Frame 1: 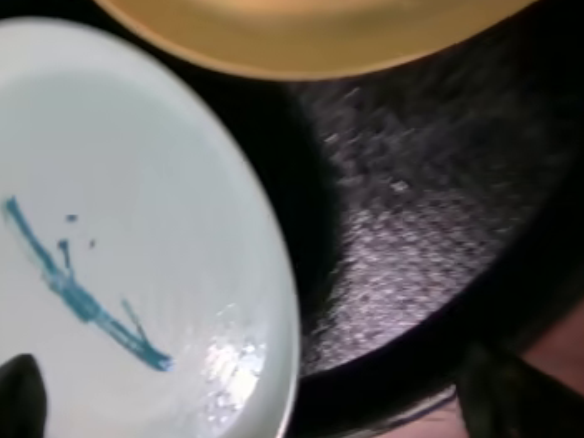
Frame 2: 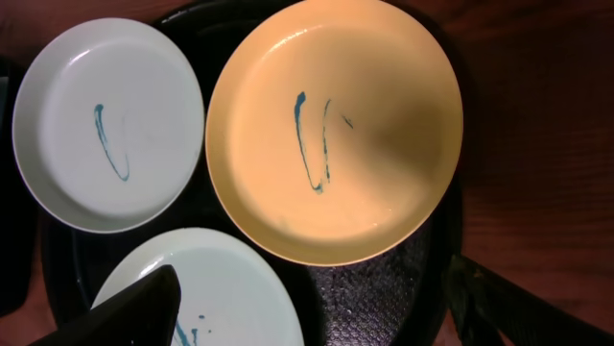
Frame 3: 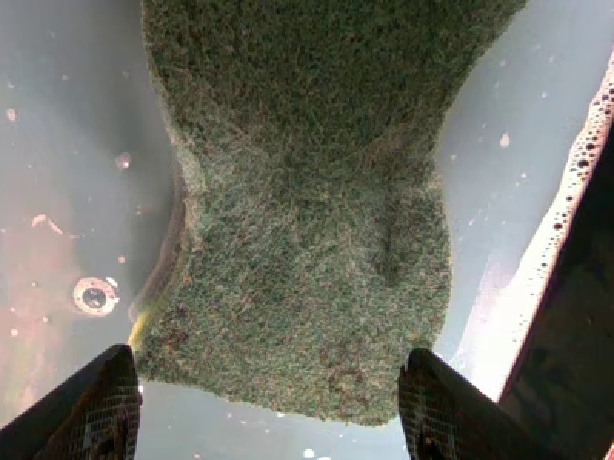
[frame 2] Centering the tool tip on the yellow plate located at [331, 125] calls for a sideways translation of 1.9 centimeters to the right.
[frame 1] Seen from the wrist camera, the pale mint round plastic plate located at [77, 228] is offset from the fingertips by 5.9 centimeters to the left.
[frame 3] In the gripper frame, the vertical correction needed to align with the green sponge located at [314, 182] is 2.9 centimeters up.
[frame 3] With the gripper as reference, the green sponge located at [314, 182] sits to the right.
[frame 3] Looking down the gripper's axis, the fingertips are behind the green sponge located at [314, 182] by 2.3 centimeters.
